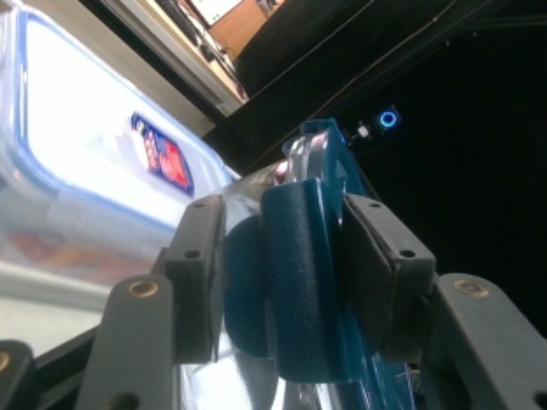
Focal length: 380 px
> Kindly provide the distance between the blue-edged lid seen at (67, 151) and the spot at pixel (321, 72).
My estimate is 132.3 centimeters.
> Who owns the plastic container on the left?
The photo can't show who owns the container.
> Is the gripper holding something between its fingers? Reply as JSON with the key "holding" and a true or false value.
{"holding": true}
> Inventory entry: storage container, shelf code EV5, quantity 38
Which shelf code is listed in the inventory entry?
EV5
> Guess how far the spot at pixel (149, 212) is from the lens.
18.5 centimeters or so.
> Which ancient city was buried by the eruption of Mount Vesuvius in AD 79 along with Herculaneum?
Pompeii
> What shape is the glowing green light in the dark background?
It's a ring, but blue, not green.
